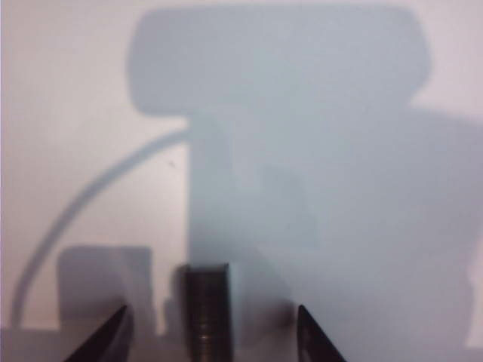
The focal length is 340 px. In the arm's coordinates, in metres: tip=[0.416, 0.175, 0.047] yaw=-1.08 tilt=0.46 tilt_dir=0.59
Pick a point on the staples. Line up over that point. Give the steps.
Staples: pixel (207, 312)
Spot straight below the gripper: (215, 307)
Gap right in the picture ≈ -0.003 m
Gap up in the picture ≈ -0.001 m
Picture right, in the arm's axes = (cos(yaw), sin(yaw)) = (cos(-1.08), sin(-1.08)) = (0.471, -0.882)
Picture up, in the arm's axes = (-sin(yaw), cos(yaw)) = (0.882, 0.471)
Move = gap right × picture right + gap up × picture up = -0.003 × (0.471, -0.882) + (-0.001) × (0.882, 0.471) = (-0.002, 0.002) m
New position = tip + move = (0.416, 0.175) + (-0.002, 0.002) = (0.414, 0.177) m
Length of the move = √((-0.002)² + 0.002²) = 0.003 m
Lined up before the move (within 0.02 m)? 0.003 < 0.02, so yes
